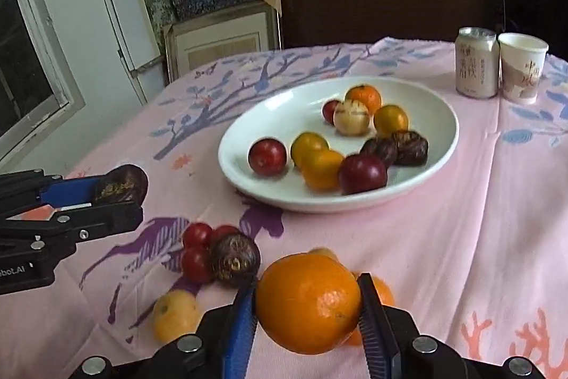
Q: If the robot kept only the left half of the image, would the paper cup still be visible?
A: no
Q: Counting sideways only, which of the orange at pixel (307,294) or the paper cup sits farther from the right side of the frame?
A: the orange
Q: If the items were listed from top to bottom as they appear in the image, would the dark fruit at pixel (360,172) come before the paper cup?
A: no
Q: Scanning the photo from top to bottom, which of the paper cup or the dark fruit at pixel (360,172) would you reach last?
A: the dark fruit
